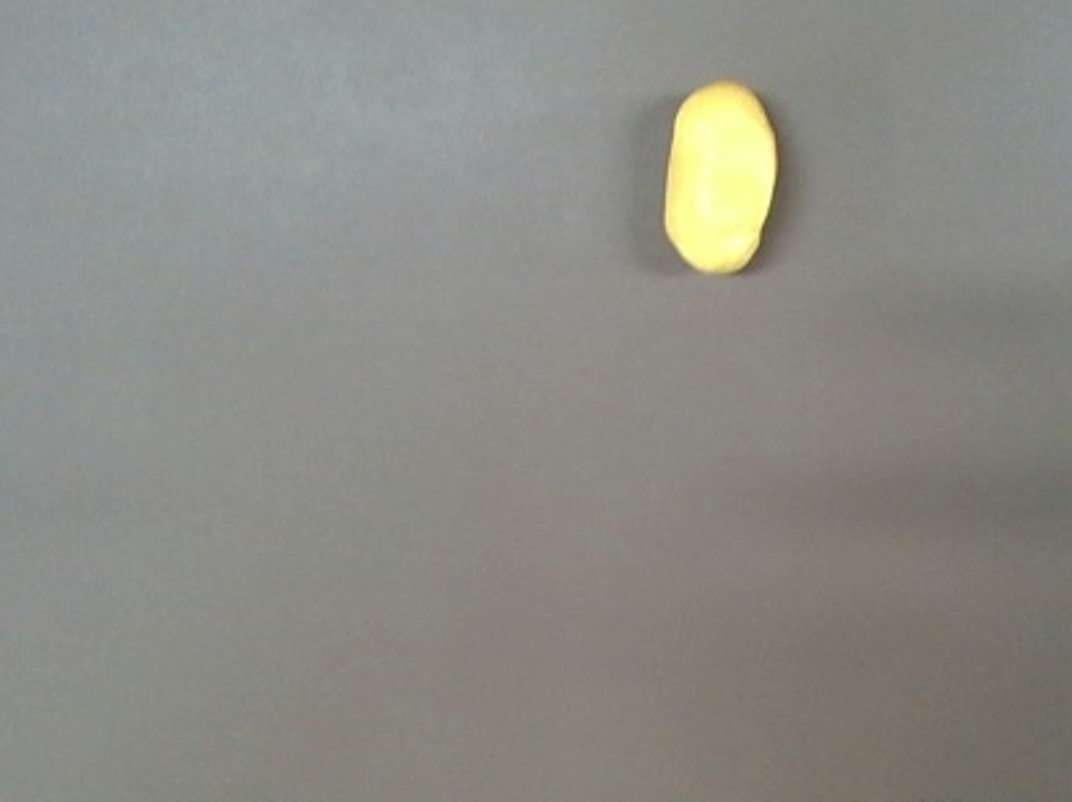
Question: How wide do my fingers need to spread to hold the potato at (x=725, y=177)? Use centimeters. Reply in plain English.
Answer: To fit around the potato at (x=725, y=177), the fingers should spread 5.7 centimeters.

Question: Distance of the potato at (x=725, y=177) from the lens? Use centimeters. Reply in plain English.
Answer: From the viewpoint of this photo, the potato at (x=725, y=177) is 50.2 centimeters away.

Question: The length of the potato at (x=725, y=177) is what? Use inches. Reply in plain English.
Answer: In real life, the potato at (x=725, y=177) is about 3.6 inches long.

